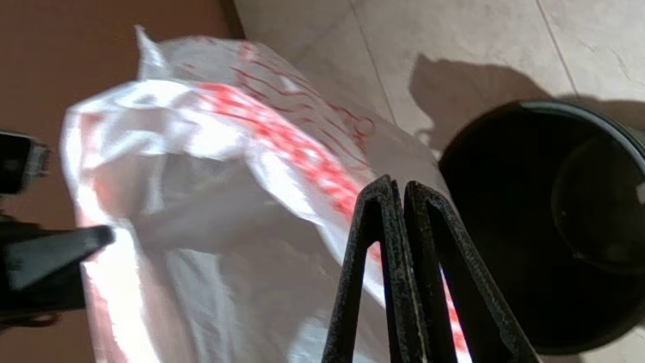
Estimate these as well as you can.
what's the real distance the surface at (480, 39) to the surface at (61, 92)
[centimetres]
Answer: I'd say 68.7 centimeters.
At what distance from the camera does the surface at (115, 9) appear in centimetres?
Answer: The depth is 109.7 centimeters.
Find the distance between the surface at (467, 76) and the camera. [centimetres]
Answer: Estimated at 87.4 centimeters.
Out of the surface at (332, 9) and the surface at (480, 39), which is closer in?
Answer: The closer one is the surface at (480, 39).
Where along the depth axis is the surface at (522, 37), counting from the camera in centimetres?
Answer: Approximately 80.2 centimeters.
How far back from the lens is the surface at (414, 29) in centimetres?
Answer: I'd say 95.1 centimeters.
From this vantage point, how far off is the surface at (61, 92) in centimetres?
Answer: It's 95.6 centimeters away.
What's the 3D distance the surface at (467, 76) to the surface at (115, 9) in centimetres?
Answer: Close to 67.7 centimeters.
